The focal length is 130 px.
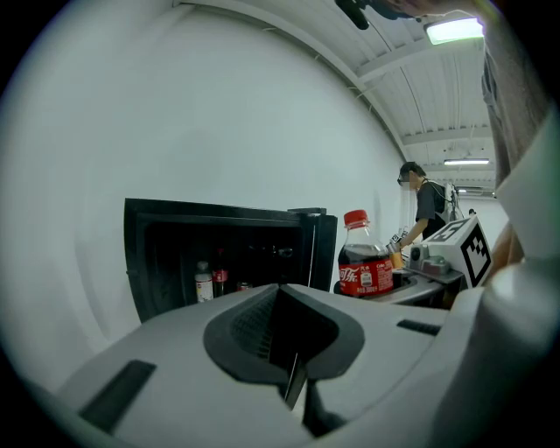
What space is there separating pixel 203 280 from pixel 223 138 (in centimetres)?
61.4

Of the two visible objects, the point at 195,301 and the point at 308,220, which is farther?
the point at 195,301

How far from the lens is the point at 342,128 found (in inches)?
41.71

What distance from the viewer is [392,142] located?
2.103 meters

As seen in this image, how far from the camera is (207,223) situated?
19.5cm

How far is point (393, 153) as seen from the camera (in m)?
2.079

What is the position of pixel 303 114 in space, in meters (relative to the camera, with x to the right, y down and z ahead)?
(0.165, -0.787, 0.791)

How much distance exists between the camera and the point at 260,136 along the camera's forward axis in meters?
0.632

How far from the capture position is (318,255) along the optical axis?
0.293 meters

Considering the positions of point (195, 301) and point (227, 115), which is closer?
point (195, 301)

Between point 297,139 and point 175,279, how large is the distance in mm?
980

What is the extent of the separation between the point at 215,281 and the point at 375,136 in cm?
255.2

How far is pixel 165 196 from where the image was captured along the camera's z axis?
0.420 meters

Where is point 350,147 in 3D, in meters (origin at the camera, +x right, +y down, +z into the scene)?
(0.705, -0.760, 1.133)

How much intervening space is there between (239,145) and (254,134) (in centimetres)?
11.5

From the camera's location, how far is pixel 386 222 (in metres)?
1.799

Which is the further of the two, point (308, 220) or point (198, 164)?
point (198, 164)
